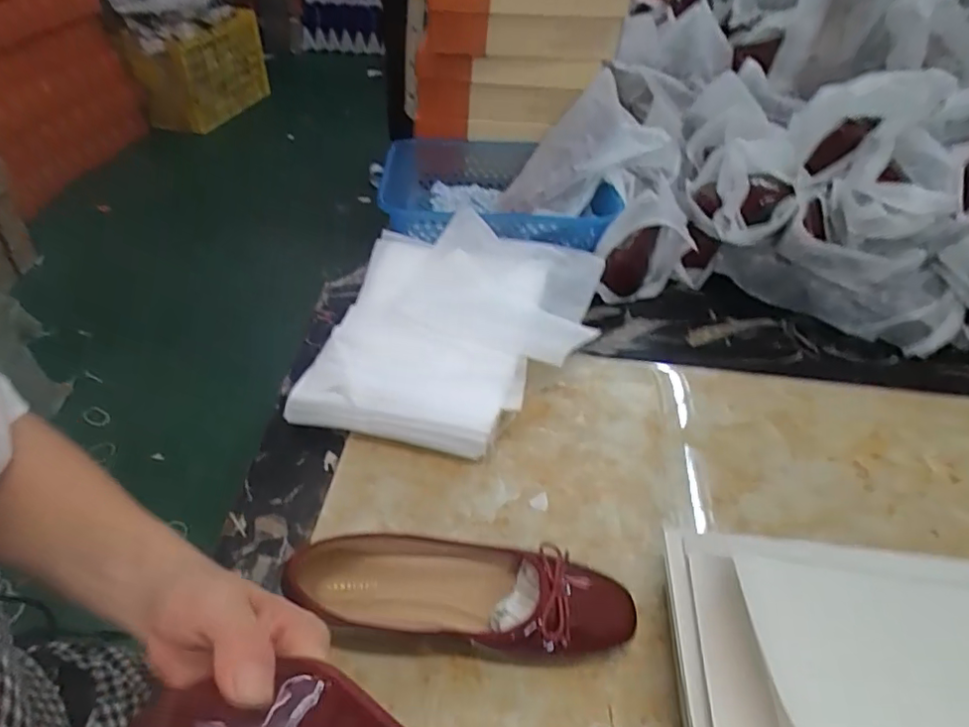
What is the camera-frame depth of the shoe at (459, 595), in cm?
42.7
